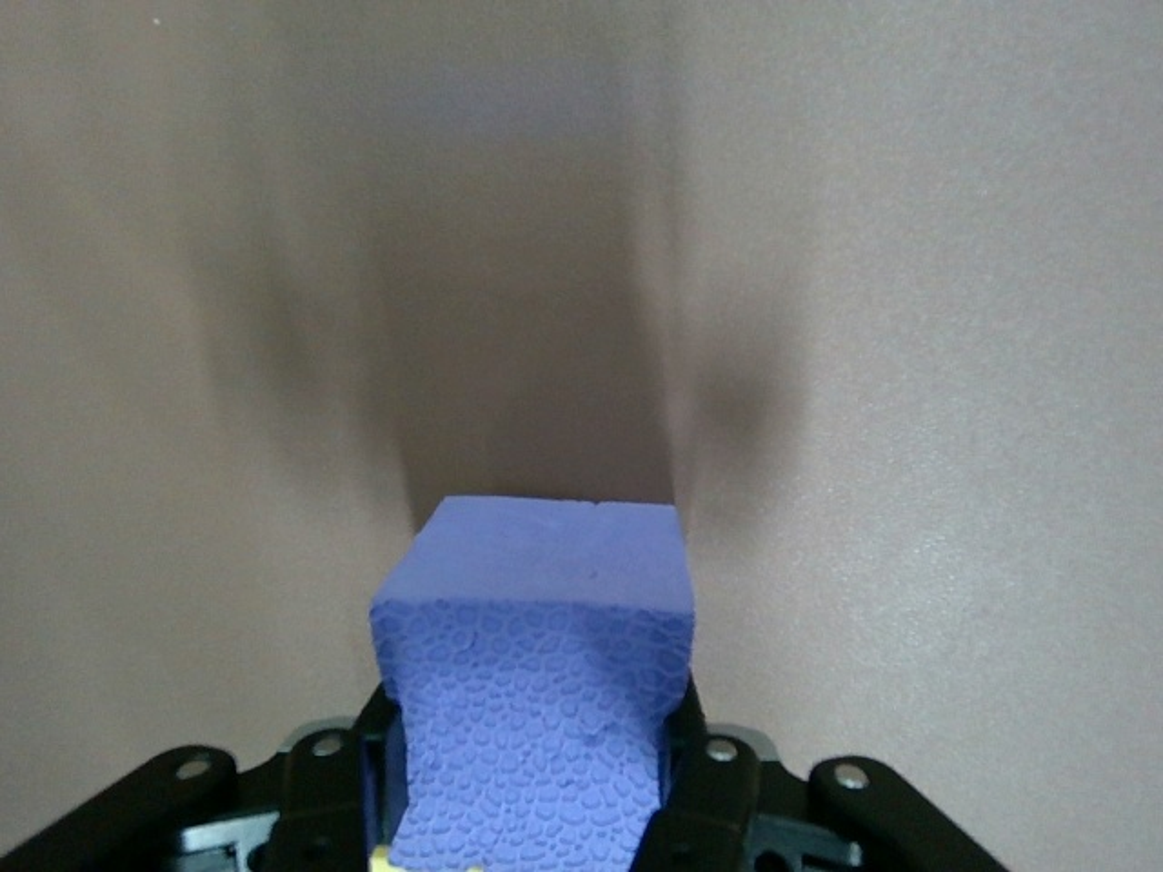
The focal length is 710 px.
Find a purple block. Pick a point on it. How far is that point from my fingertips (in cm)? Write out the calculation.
Where the fingertips would meet: pixel (542, 710), depth ≈ 16.4 cm
Purple block: pixel (535, 618), depth ≈ 12.5 cm
Forward = object depth - fingertip depth = 12.5 - 16.4 = -3.9 cm
Right of the fingertips ≈ 0.1 cm
Down from the fingertips ≈ -3.1 cm
Straight-line distance = sqrt(forward^2 + right^2 + down^2) = sqrt((-3.9)^2 + 0.1^2 + (-3.1)^2) = 5.0 cm
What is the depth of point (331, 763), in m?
0.111
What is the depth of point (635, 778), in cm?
13.3
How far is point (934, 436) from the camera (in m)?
0.158
